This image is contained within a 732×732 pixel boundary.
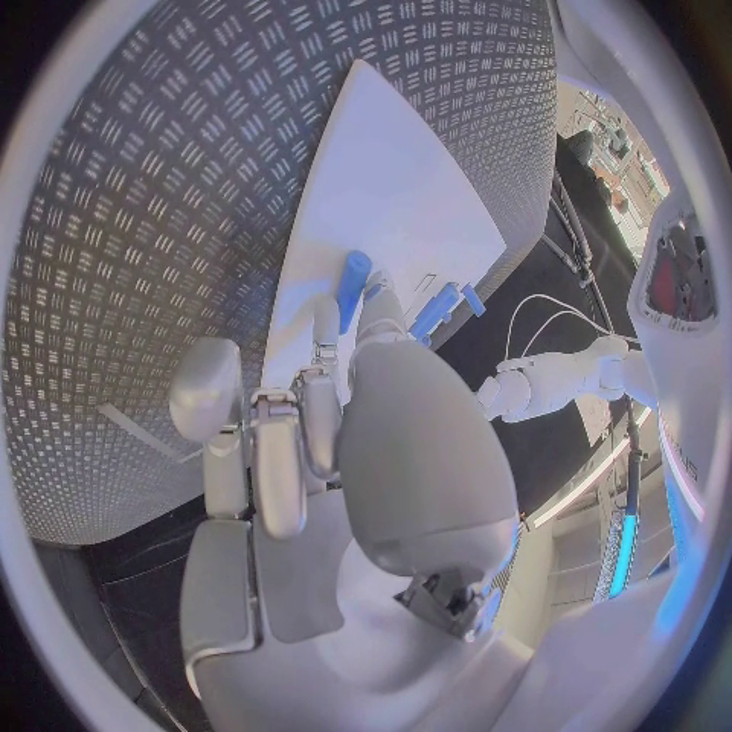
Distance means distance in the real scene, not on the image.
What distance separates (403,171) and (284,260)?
0.071 m

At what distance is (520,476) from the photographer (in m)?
0.864

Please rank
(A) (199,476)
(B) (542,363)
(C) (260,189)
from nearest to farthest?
(C) (260,189), (A) (199,476), (B) (542,363)

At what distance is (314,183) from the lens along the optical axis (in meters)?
0.071

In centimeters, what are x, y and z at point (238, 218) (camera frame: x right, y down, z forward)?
(-4.8, -4.6, 6.5)

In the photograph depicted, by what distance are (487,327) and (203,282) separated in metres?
0.892

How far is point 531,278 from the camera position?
1.853 ft

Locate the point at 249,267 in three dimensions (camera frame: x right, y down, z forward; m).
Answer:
(-0.052, -0.037, 0.085)

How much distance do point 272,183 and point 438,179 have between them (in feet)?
0.317

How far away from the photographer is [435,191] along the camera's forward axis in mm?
107

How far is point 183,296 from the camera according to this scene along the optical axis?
0.071m

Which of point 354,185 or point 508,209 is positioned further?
point 508,209

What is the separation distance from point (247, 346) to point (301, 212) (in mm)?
82

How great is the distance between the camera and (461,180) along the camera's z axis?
0.364ft

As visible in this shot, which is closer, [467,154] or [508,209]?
[467,154]

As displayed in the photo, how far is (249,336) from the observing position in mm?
120

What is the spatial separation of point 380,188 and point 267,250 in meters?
0.060

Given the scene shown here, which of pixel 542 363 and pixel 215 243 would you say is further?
pixel 542 363

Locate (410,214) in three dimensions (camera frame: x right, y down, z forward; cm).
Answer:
(3.2, -7.5, 11.2)

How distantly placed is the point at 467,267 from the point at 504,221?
73mm

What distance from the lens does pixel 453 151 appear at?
0.293 feet

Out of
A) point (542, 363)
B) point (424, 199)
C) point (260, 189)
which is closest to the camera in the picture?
point (260, 189)

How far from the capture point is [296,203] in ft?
0.252
